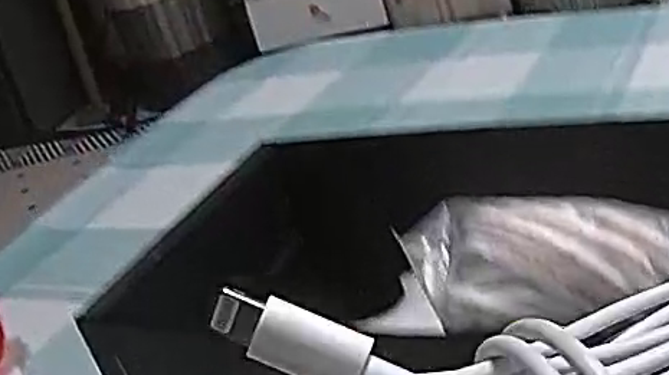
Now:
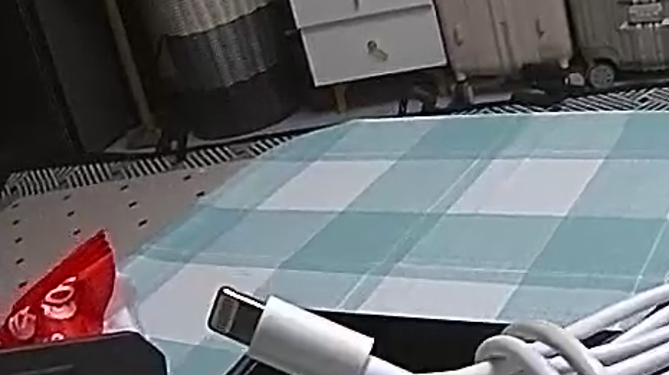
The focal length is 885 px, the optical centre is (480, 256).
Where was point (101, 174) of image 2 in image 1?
[53, 152]
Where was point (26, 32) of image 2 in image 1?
out of view
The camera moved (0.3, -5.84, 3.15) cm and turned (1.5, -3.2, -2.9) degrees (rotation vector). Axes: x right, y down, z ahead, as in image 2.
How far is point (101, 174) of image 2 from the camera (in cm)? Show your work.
Match in image 1: (53, 152)
Lens distortion: too large to triangulate
Depth ≈ 222.6 cm
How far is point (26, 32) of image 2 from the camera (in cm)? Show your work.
Match in image 1: out of view, so can't triangulate
Depth ≈ 211.4 cm
